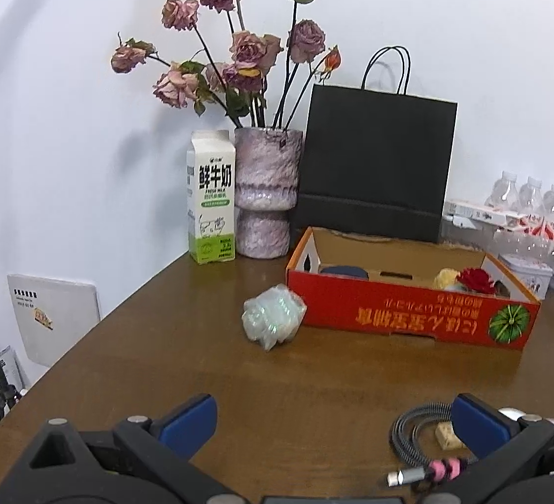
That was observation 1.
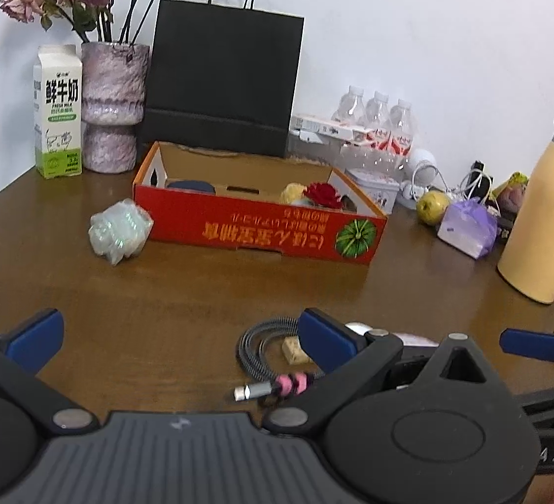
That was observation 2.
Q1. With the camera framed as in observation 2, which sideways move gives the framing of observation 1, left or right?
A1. left

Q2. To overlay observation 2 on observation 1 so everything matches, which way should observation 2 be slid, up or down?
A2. down

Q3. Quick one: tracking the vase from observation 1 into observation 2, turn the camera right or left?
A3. left

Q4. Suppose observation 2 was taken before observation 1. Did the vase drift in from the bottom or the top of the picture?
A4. the top

